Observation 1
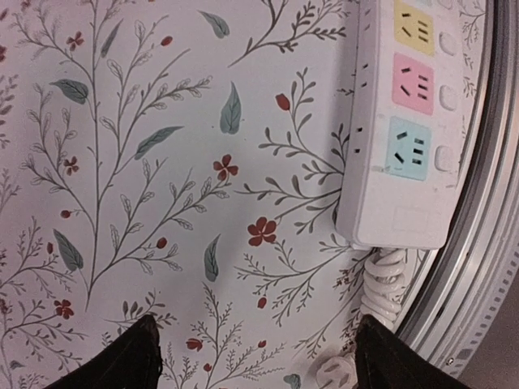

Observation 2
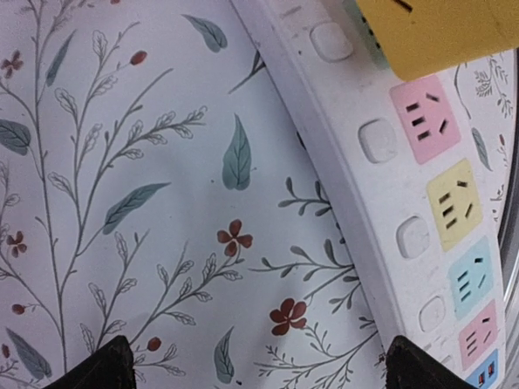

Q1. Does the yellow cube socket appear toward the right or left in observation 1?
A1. Right.

